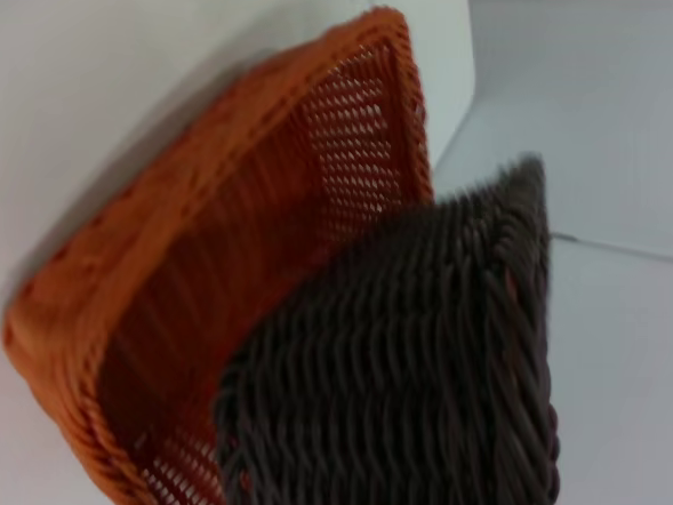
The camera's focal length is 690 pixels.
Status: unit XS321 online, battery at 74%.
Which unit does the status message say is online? XS321
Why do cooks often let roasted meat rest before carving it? Resting helps the meat keep more of its juices when it is cut.
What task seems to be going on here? Unclear, possibly handling woven containers
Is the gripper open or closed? No gripper fingers are visible in the photo, so I can't tell.
How much farther into the scene does the spot at pixel (501, 80) lie than the spot at pixel (32, 147), in inches? Format: JSON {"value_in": 20.9}
please estimate depth for the orange basket at (211, 247)
Give it in inches. Format: JSON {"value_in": 16.6}
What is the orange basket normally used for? It is normally used for holding or storing small items.
